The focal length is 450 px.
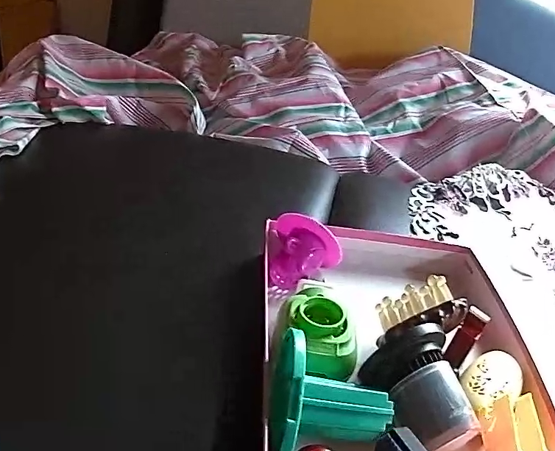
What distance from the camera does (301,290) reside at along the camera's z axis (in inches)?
11.35

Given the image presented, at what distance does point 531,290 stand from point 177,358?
1.152 feet

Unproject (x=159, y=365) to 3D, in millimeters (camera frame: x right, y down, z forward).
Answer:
(-72, 87, 264)

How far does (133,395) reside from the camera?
9.50 inches

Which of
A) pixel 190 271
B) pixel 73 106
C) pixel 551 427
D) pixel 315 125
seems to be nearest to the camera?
pixel 551 427

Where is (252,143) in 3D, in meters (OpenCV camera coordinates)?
(-0.034, -0.119, 0.654)

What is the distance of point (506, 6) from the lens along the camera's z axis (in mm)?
899

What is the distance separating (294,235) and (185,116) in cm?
37.9

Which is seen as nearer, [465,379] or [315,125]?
[465,379]

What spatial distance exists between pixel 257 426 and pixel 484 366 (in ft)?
0.491

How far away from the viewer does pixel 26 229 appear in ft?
1.218

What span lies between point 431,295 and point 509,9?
0.977m

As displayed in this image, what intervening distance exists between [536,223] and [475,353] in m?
0.326

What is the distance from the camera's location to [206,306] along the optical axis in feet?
1.043

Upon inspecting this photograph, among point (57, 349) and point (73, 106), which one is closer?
point (57, 349)

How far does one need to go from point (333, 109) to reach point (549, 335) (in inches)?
19.55

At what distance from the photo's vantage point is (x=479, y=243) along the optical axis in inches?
17.95

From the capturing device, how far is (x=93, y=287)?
0.318 metres

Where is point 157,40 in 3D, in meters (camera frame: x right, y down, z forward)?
(-0.279, -0.478, 1.050)

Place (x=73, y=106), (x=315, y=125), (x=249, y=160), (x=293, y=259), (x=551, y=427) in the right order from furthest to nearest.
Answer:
1. (x=315, y=125)
2. (x=73, y=106)
3. (x=249, y=160)
4. (x=293, y=259)
5. (x=551, y=427)

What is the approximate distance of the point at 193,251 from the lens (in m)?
0.373

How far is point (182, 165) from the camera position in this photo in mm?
518

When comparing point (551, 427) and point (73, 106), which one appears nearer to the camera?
point (551, 427)
